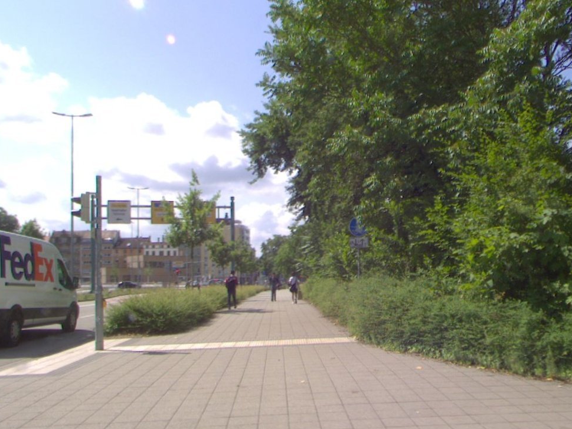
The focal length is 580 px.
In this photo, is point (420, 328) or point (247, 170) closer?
point (420, 328)

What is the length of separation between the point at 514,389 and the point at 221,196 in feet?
64.8

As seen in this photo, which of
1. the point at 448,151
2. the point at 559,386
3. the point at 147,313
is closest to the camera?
the point at 559,386

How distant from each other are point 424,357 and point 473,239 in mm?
2023

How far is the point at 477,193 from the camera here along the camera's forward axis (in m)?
9.82

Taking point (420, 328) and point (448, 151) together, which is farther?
point (448, 151)

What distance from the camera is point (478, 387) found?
6.74 m

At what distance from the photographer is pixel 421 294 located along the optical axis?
10098 millimetres

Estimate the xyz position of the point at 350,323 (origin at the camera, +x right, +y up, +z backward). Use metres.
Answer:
(1.53, -2.44, -13.30)

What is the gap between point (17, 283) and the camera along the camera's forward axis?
42.8ft

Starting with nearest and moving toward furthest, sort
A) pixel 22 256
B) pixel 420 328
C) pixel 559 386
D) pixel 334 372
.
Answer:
pixel 559 386
pixel 334 372
pixel 420 328
pixel 22 256

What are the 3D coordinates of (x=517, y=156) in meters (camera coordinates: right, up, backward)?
(4.01, 0.96, -9.98)

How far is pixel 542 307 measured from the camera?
845cm

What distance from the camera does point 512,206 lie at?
825 cm

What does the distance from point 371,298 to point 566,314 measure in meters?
3.95

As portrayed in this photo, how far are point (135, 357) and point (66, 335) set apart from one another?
237 inches

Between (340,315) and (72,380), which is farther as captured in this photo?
(340,315)

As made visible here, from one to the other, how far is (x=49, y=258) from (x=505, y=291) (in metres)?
11.4

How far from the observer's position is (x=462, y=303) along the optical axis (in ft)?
30.5

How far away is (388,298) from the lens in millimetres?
10902

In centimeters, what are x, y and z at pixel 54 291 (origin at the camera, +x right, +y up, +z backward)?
(-599, -192, -1519)

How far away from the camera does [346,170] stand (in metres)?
20.2

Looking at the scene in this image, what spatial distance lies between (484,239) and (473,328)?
128 cm
